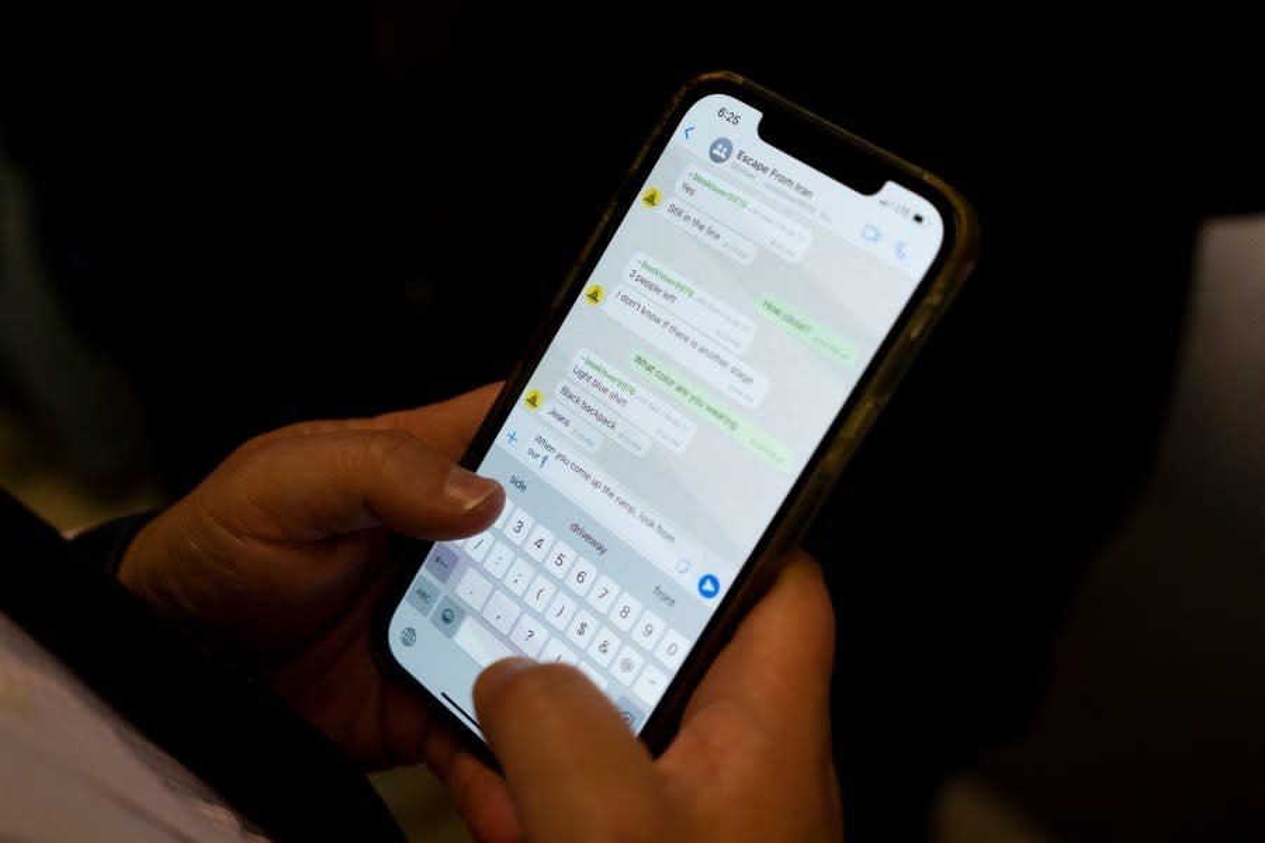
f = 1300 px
Side to side, the width of the phone case at 846,420 is about 6.5 centimeters.
The distance between the lens and the phone case at 846,420 is 24.8 centimeters.
Measured in 3D, the distance from the smartphone at 685,405 to the phone case at 846,420 is 3.4 centimeters.
In real life, the smartphone at 685,405 is about 14.4 centimeters long.
The picture puts the smartphone at 685,405 at a depth of 26.4 centimeters.
The span of the smartphone at 685,405 from edge to edge is 6.6 centimeters.
